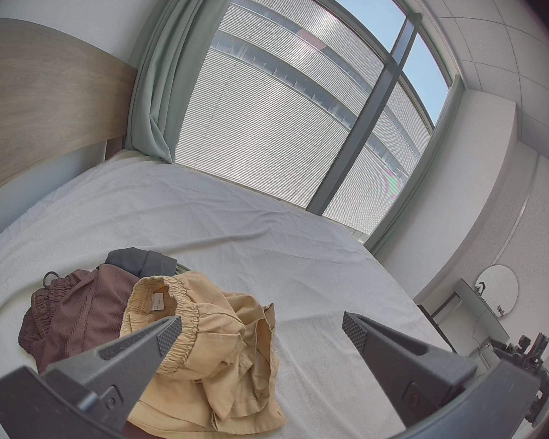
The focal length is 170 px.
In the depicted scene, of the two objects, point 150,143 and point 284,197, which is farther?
point 284,197

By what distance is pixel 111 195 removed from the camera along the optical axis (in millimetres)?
428

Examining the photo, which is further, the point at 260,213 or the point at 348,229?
the point at 348,229

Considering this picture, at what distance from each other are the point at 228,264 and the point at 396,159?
6.704 feet

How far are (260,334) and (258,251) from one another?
1.155 feet

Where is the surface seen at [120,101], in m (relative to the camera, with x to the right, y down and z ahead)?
(-0.753, -0.619, 0.570)

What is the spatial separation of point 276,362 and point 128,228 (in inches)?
19.10

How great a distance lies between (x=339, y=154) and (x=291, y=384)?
1648 mm

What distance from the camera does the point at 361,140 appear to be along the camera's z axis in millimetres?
1358

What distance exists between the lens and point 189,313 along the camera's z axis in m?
0.171

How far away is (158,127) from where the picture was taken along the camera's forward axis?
2.603 ft

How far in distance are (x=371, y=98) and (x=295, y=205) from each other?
1242 millimetres

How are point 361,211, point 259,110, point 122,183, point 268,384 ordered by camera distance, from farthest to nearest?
point 361,211, point 259,110, point 122,183, point 268,384

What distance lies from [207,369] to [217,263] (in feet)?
1.040

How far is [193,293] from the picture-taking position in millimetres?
220

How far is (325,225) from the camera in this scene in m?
1.403

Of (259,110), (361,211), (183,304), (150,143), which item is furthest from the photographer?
(361,211)

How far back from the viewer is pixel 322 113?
1257mm

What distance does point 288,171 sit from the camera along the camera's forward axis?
55.79 inches

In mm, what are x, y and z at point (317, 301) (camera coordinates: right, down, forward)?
(143, 263, 523)

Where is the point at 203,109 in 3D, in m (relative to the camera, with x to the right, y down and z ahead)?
(-0.434, -0.700, 0.936)

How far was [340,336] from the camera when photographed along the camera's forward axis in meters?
0.430
